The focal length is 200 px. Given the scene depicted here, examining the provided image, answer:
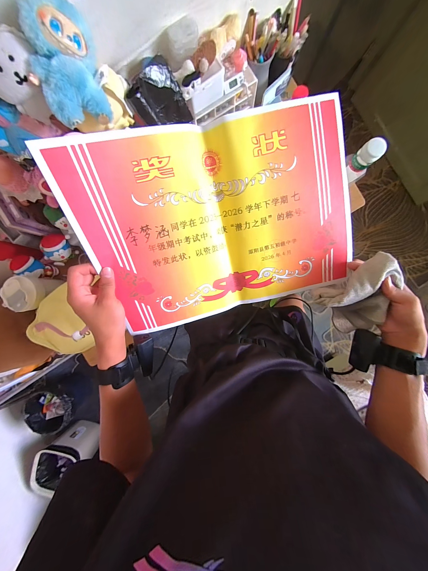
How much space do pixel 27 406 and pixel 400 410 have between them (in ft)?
5.587

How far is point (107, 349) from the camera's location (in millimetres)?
288

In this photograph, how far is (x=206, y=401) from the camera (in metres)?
0.248

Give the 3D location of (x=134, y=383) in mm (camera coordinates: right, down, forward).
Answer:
(-127, 157, 323)

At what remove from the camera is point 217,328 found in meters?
0.413

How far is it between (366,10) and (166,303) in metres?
1.878

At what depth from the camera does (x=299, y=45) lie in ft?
1.616

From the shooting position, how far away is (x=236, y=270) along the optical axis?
0.363m

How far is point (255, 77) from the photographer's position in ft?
1.658

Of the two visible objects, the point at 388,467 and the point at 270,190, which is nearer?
the point at 388,467

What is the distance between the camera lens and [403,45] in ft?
3.484

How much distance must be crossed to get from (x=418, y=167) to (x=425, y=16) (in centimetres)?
70.2

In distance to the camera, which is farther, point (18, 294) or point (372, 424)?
point (18, 294)

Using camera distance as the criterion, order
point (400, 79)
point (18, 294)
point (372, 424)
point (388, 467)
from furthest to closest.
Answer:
point (400, 79)
point (18, 294)
point (372, 424)
point (388, 467)

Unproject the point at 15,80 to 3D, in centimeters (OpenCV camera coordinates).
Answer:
(-28.0, -28.9, 28.5)

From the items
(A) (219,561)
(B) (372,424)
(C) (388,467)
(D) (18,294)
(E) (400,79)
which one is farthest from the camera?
(E) (400,79)

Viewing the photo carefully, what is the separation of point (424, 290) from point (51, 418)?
2571mm

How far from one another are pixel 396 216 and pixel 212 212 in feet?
5.577

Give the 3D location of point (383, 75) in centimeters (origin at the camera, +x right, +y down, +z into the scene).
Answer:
(100.9, -124.7, 120.1)

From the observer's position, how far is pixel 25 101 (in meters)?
0.311

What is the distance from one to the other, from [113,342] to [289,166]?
36.1 centimetres

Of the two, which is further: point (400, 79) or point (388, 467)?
point (400, 79)

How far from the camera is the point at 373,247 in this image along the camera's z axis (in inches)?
55.46
